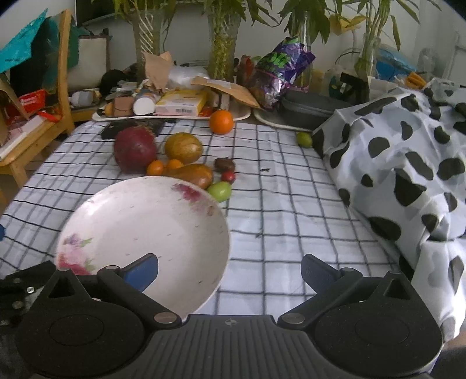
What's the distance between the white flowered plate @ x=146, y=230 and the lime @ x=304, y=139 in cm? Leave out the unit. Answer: 34.4
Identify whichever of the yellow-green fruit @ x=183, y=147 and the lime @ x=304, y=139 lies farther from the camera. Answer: lime
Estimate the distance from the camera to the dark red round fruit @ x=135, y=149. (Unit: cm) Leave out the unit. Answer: 29.7
